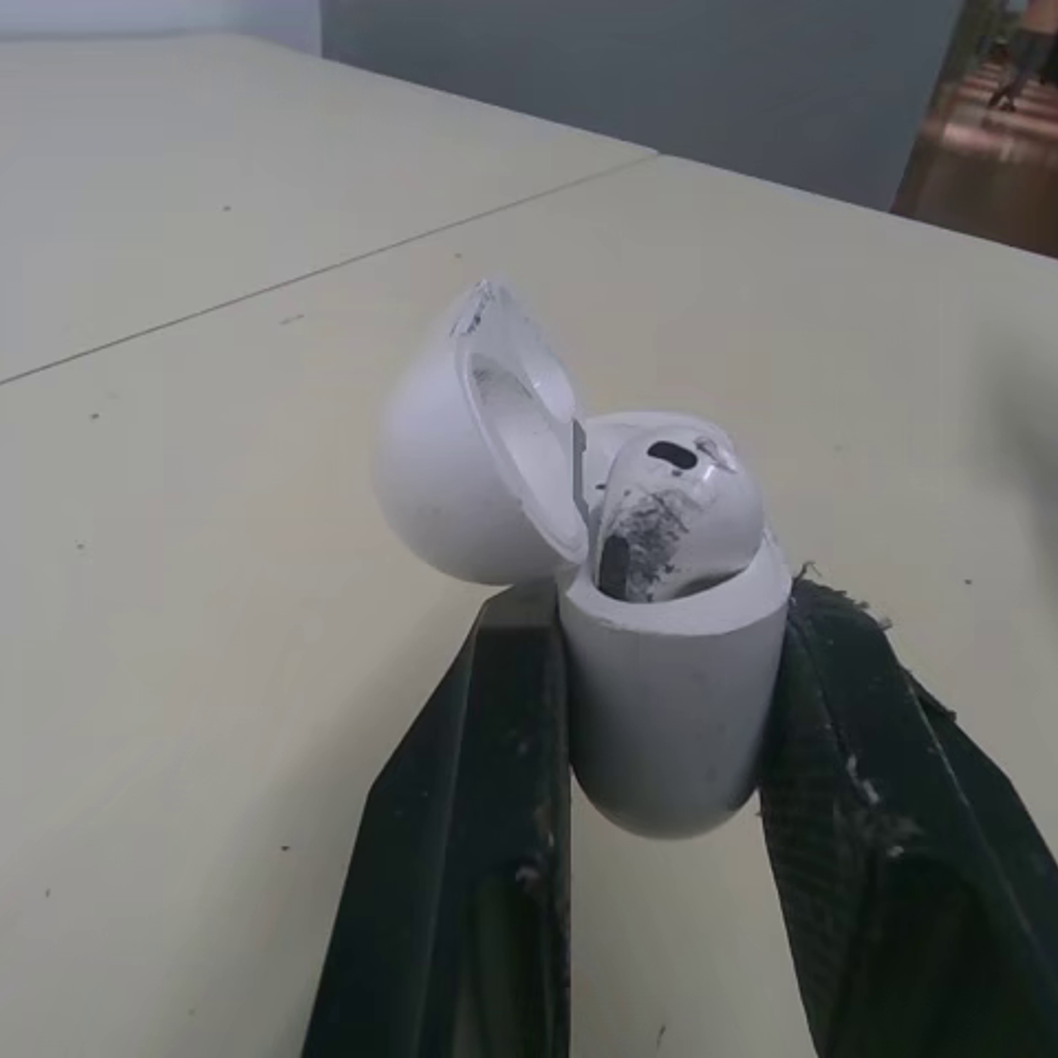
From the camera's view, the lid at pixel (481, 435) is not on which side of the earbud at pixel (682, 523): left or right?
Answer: Right.
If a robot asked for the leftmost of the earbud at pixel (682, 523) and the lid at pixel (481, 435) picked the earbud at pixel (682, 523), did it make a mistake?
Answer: Yes.
